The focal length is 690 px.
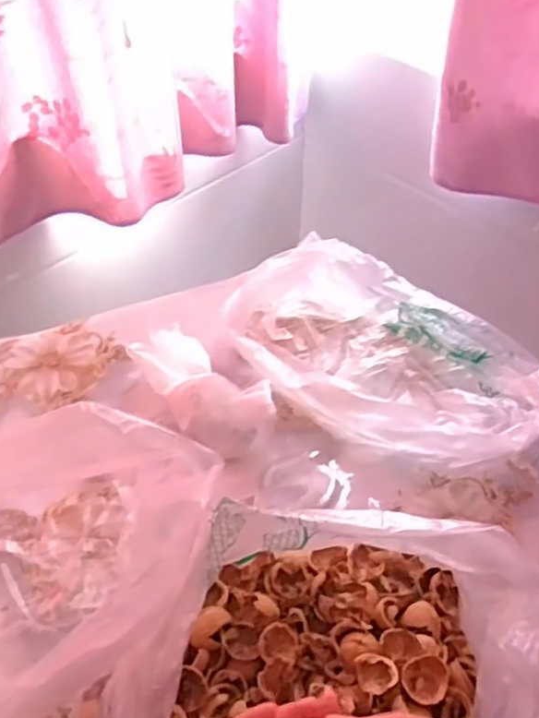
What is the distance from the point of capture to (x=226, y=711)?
1.517ft

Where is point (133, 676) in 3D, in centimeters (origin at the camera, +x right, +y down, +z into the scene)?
(-8.3, 19.6, 41.9)

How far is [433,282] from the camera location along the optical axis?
1627 millimetres

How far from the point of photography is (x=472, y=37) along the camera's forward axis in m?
1.11

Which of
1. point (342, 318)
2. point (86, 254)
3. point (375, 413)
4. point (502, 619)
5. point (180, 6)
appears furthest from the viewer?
point (86, 254)

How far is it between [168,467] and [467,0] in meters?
0.92

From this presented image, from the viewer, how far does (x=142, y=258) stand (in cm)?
157.5

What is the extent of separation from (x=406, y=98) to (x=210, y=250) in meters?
0.53

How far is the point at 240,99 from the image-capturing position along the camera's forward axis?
1367 millimetres

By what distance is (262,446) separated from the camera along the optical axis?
66.0cm

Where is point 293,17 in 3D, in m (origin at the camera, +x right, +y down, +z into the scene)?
(0.055, -0.711, 1.517)

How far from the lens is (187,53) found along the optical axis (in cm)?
119.3

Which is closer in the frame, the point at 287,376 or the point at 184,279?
the point at 287,376

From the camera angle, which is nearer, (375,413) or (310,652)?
(310,652)

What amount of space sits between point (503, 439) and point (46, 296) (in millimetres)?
1231

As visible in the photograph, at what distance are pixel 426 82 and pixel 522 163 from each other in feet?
1.13

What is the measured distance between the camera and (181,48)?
1166mm

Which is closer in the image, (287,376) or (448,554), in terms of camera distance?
(448,554)

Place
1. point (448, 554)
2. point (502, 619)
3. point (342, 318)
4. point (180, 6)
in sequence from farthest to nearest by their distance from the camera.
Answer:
point (180, 6)
point (342, 318)
point (448, 554)
point (502, 619)

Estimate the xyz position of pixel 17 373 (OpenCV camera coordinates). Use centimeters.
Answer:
(-25.0, 1.7, 71.4)

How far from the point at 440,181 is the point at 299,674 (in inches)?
40.16

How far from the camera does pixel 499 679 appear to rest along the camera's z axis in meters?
0.41

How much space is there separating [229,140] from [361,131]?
0.41 metres
